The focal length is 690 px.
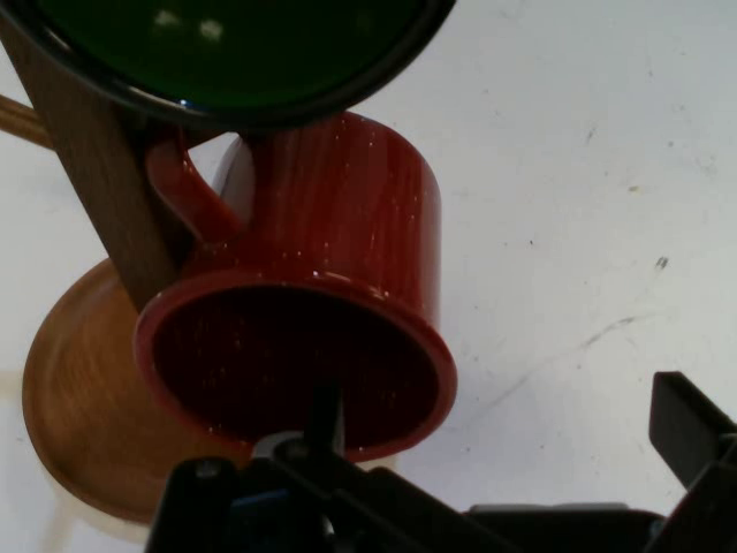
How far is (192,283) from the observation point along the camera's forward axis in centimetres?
18.4

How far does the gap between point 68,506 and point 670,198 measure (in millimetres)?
317

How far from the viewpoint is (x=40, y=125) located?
198 mm

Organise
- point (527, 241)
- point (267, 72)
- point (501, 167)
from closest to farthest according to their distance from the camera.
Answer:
point (267, 72) → point (527, 241) → point (501, 167)

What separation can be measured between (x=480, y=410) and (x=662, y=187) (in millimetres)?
165

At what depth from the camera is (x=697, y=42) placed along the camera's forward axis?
0.443 meters

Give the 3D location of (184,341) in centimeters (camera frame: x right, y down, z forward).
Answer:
(-6.2, 2.2, 23.6)

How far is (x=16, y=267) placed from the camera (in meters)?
0.360

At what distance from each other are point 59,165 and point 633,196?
32.0 centimetres

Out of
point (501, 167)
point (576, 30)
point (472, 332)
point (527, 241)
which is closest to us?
point (472, 332)

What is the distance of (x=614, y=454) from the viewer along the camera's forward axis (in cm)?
28.4

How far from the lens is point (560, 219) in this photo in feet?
1.179

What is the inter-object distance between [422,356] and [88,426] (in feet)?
0.480

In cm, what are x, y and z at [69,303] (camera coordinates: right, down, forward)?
(-13.3, 1.2, 31.3)

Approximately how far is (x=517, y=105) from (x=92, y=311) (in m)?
0.262

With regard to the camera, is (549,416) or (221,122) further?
(549,416)

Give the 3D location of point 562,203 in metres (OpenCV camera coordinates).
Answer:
(0.101, -0.038, 0.366)

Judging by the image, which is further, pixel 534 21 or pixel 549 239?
pixel 534 21

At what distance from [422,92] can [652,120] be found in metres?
0.134

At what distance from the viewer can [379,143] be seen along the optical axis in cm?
23.7

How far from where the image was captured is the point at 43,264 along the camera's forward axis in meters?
0.360

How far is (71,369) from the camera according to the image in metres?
0.296

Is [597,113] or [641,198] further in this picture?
[597,113]
